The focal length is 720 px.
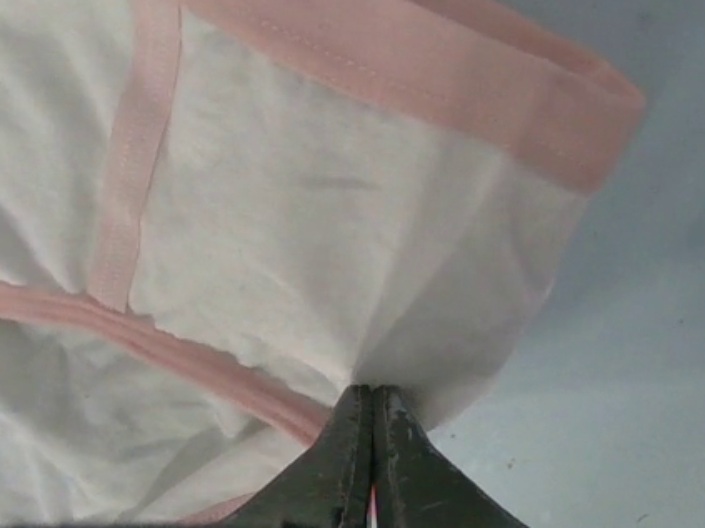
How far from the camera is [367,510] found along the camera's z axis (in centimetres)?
8.5

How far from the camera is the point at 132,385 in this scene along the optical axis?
0.518 feet

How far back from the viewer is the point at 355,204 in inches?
5.03

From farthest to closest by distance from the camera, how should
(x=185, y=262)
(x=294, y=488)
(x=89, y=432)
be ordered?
1. (x=89, y=432)
2. (x=185, y=262)
3. (x=294, y=488)

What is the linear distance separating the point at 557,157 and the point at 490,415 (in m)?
0.06

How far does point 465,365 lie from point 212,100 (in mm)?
67

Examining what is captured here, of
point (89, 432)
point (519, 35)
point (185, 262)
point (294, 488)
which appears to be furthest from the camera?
point (89, 432)

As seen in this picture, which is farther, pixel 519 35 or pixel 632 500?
pixel 632 500

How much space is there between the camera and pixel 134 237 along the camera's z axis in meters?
0.14

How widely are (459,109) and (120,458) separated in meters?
0.11

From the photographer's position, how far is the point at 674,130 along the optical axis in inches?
4.45

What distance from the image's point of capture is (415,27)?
0.12 meters

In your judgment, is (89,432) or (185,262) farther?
(89,432)

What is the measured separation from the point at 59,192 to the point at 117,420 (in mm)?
54

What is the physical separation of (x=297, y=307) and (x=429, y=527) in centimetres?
6.8

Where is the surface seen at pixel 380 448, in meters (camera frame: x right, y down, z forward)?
(0.004, 0.028, 0.105)

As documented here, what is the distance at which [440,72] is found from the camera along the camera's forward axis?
0.12m

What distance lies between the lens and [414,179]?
12.4 centimetres

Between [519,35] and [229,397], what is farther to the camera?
[229,397]

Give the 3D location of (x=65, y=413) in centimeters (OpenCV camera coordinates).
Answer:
(-6.5, 3.4, 16.3)

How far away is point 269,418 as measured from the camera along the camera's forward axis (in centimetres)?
15.0

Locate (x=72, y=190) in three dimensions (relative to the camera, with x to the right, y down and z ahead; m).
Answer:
(-0.053, -0.014, 0.139)

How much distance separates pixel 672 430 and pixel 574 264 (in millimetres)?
42
